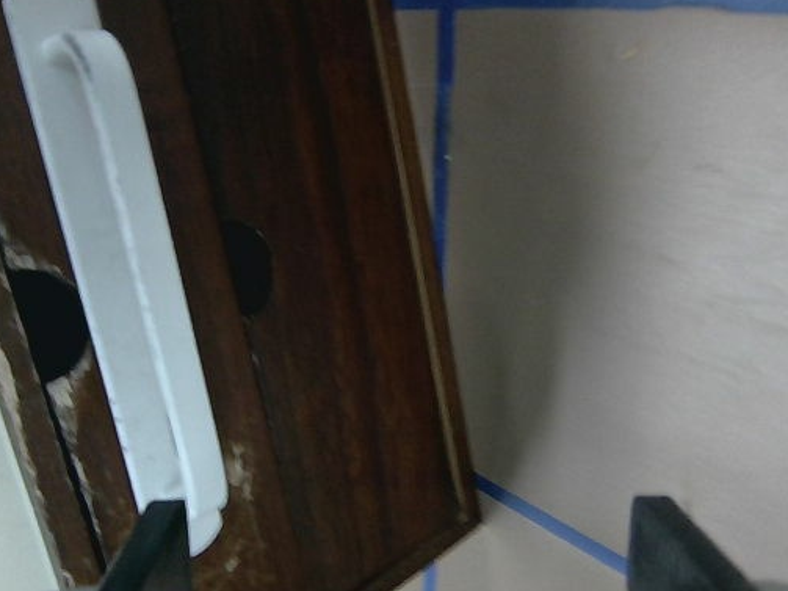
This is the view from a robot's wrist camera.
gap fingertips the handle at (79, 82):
168 millimeters
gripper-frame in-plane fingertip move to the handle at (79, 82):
left 101 millimeters / up 99 millimeters
